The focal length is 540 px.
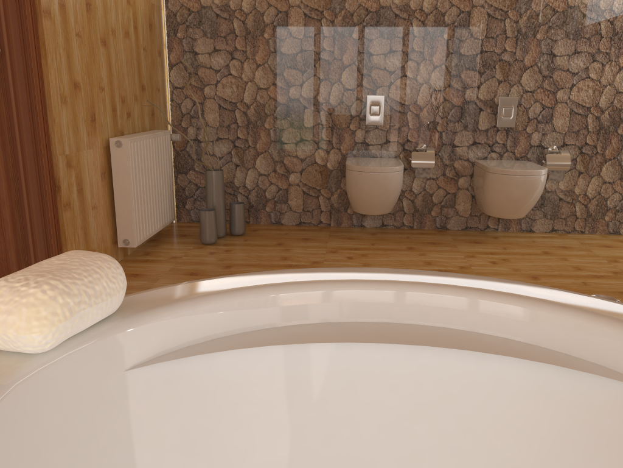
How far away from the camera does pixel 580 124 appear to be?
361 centimetres

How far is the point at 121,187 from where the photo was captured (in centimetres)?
292

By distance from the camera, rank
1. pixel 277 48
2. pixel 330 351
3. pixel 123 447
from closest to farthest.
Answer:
pixel 123 447, pixel 330 351, pixel 277 48

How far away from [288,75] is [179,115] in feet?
2.68

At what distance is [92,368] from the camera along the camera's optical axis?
57cm

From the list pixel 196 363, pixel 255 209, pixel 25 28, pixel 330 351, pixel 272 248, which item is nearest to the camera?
pixel 196 363

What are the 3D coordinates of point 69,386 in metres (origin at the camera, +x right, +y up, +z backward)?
(-0.25, -0.15, -0.55)

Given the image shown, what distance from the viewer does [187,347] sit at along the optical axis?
0.66m

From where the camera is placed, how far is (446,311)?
720 mm

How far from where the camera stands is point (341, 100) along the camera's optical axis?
12.1 feet

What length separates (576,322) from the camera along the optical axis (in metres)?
0.65

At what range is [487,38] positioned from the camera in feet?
11.6

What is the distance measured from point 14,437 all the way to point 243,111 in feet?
11.3

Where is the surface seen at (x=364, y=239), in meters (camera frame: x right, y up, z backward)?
(0.36, -0.04, -3.61)

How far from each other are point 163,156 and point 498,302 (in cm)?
300

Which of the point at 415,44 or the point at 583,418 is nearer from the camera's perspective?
the point at 583,418

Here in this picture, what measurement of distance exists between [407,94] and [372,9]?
23.3 inches

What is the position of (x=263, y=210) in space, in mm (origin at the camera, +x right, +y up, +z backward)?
(-353, 171, -3934)

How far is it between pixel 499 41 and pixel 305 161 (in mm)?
1505

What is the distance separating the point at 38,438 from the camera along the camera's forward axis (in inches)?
20.1

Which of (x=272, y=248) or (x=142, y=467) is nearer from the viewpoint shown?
(x=142, y=467)

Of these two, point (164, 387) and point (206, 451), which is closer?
point (164, 387)

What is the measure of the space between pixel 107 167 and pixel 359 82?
1.74 metres
